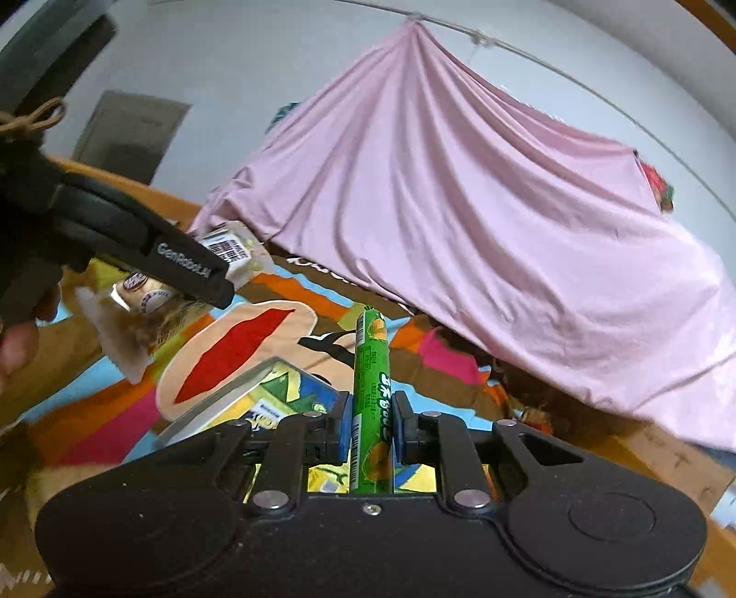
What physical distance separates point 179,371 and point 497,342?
1.859ft

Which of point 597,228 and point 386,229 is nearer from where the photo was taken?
point 597,228

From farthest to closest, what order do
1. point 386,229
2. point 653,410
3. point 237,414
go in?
1. point 386,229
2. point 653,410
3. point 237,414

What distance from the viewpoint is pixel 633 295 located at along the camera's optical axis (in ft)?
1.845

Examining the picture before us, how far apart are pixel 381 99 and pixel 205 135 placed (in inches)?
29.17

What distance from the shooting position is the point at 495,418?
0.575 m

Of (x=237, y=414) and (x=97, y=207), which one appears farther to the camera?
(x=237, y=414)

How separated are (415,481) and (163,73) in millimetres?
1973

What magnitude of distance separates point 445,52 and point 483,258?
0.811 m

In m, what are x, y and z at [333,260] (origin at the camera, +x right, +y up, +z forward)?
(-0.089, 0.131, 0.780)

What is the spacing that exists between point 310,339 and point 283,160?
56.8 cm

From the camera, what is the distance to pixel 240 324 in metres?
0.517

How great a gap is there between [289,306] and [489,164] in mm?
585

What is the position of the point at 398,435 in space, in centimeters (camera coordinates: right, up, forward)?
(0.8, -3.7, 10.2)

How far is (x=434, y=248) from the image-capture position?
2.462ft

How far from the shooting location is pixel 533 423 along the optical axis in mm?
623

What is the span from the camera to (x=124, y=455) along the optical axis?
0.819ft

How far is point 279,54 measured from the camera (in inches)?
41.91

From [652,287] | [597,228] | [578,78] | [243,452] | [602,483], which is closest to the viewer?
[602,483]

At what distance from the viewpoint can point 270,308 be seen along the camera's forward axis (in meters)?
0.574

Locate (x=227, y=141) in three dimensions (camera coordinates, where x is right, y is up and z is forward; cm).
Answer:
(-56.2, 67.8, 111.9)

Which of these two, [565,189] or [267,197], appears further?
[267,197]

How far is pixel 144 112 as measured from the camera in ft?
3.873
